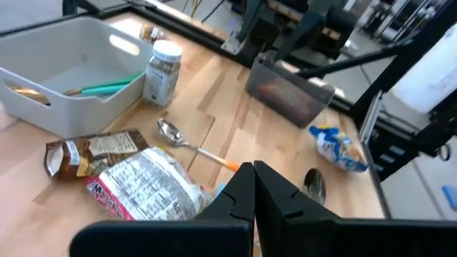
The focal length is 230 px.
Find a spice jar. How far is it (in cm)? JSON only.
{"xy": [162, 71], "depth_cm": 36.5}
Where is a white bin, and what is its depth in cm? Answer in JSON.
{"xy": [72, 54], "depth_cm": 39.0}
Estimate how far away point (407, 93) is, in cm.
367.1
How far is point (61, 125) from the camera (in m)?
0.283
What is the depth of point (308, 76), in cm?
65.7
